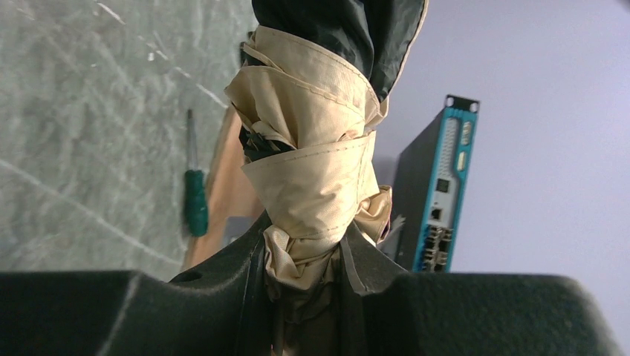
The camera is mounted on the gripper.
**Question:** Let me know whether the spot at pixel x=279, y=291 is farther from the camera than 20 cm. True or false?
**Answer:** false

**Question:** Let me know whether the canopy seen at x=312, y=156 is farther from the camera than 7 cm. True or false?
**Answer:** true

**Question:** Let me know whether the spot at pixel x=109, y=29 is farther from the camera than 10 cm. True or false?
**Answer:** true

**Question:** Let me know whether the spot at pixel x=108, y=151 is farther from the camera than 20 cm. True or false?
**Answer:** true

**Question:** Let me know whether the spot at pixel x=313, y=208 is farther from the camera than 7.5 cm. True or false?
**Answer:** true

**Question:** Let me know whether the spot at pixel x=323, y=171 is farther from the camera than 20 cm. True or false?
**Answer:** false

